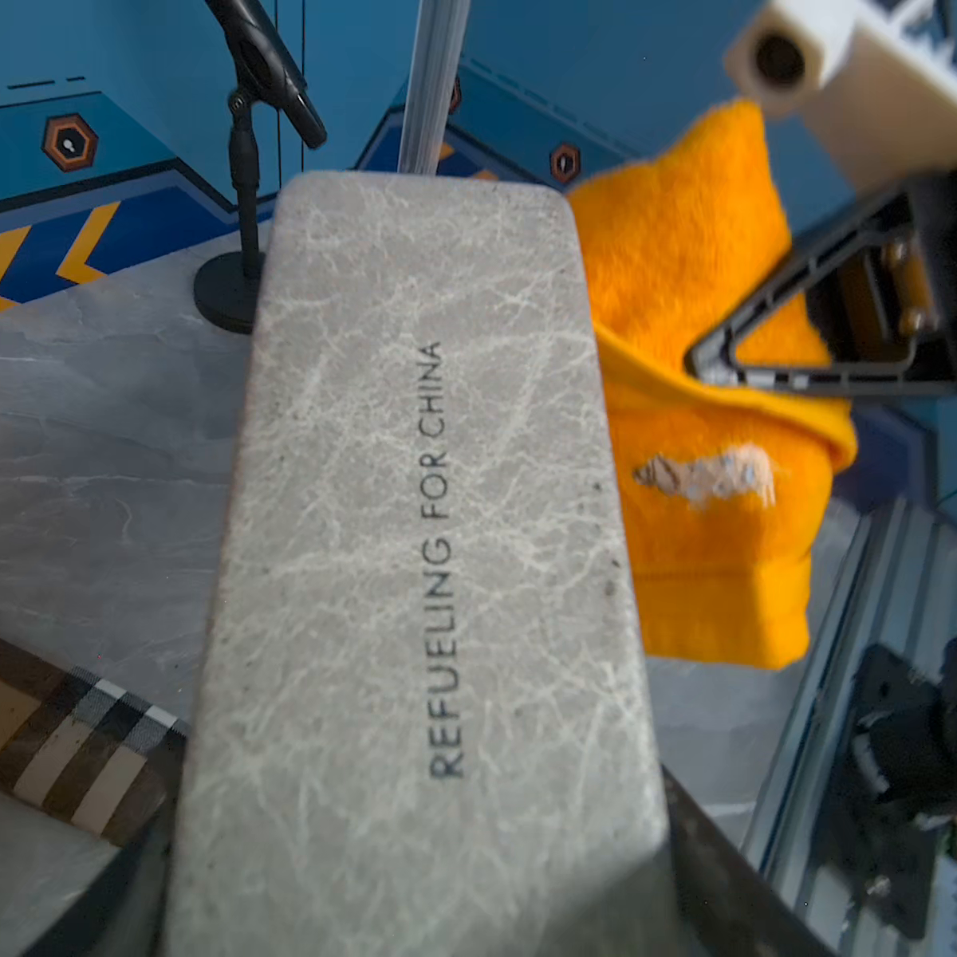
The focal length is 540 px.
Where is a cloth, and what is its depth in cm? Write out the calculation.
Pixel: (731, 460)
Edge pixels: (682, 138), (771, 667)
Apparent size = sqrt((771 - 682)^2 + (667 - 138)^2) = 536 px
True size: about 17.1 cm
Distance from the camera = focal length * true size / apparent size = 540 * 17.1 / 536 = 17.2 cm
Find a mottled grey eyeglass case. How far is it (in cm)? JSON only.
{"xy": [423, 802], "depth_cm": 6.9}
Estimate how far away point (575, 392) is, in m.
0.104
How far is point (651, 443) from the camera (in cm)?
18.8
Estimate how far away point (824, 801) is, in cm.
38.1
